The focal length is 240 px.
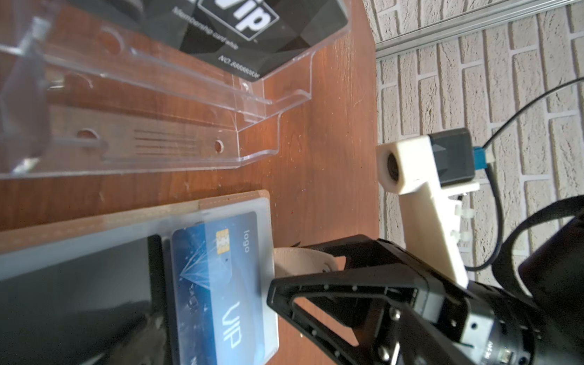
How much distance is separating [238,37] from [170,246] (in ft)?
0.273

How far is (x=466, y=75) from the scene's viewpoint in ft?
1.993

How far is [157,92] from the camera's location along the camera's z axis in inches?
4.10

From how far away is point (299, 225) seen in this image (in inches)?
8.81

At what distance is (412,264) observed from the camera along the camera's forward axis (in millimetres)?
146

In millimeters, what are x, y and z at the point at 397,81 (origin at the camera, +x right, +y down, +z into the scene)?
(297, -267, 683)

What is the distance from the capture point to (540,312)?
0.479ft

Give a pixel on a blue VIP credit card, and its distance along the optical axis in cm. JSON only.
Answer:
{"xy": [214, 286], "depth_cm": 11.5}

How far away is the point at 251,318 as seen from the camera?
0.138 meters

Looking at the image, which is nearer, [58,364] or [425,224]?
[58,364]

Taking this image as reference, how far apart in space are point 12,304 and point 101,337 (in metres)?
0.026

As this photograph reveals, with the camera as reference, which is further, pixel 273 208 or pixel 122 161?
pixel 273 208

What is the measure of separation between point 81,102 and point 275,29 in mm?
74

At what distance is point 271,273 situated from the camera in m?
0.157

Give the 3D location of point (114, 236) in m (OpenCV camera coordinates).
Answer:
(-0.062, 0.018, 0.079)

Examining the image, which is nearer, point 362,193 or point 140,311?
point 140,311

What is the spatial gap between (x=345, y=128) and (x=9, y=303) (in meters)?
0.369

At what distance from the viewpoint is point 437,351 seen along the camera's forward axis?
0.235 feet
